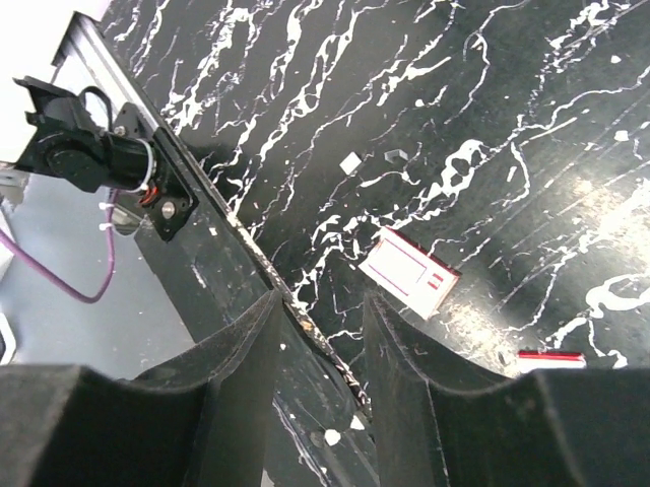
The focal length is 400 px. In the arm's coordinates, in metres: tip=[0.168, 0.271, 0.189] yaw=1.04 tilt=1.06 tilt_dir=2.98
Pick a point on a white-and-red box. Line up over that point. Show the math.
White-and-red box: at (420, 281)
Spot straight below the gripper: (444, 291)
Error right in the picture ≈ -0.017 m
Error up in the picture ≈ 0.007 m
Picture right, in the arm's axes = (cos(yaw), sin(yaw)) = (cos(1.04), sin(1.04)) = (0.506, 0.862)
Picture up, in the arm's axes = (-sin(yaw), cos(yaw)) = (-0.862, 0.506)
Move = error right × picture right + error up × picture up = -0.017 × (0.506, 0.862) + 0.007 × (-0.862, 0.506) = (-0.015, -0.011) m
New position = tip + move = (0.168, 0.271) + (-0.015, -0.011) = (0.153, 0.260) m
Distance to move = √((-0.015)² + (-0.011)²) = 0.019 m
Lined up before moving (within 0.02 m)? 0.019 < 0.02, so yes
